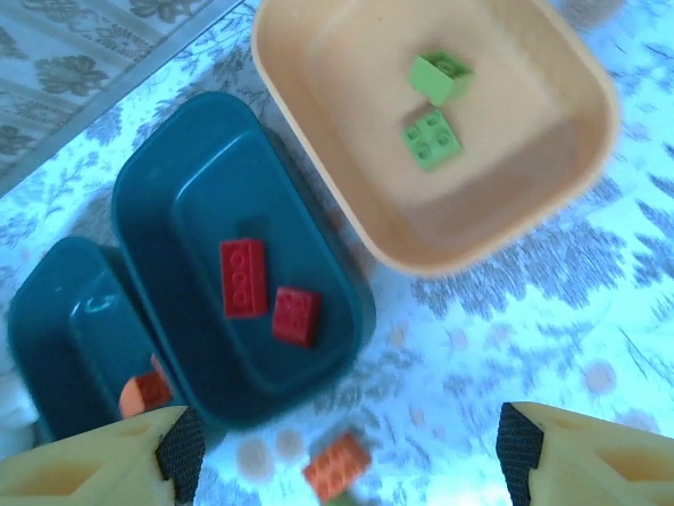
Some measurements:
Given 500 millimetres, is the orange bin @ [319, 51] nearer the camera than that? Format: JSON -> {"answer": true}
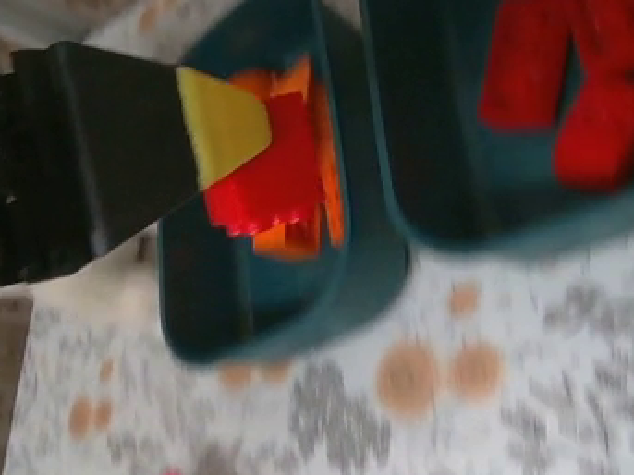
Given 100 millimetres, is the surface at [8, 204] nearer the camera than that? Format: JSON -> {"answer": false}
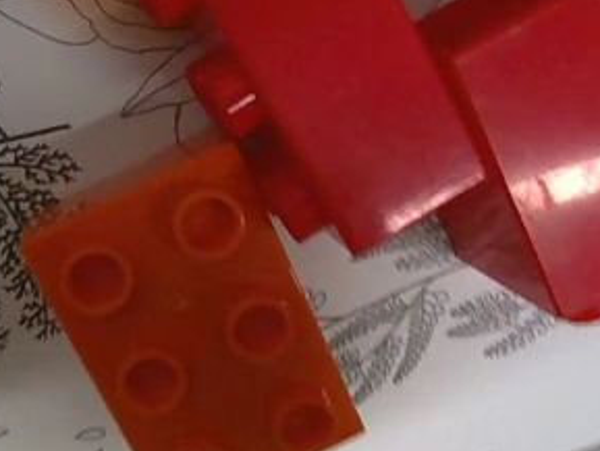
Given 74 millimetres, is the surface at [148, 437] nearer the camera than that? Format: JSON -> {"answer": false}
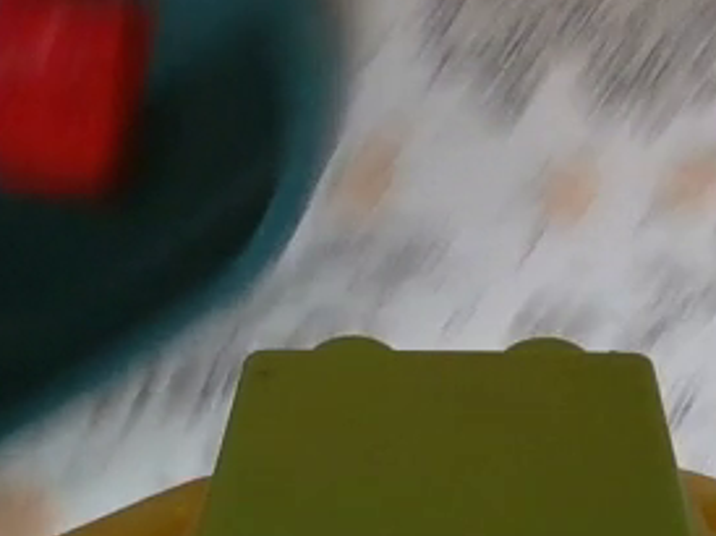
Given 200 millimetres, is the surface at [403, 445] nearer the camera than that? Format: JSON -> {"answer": true}
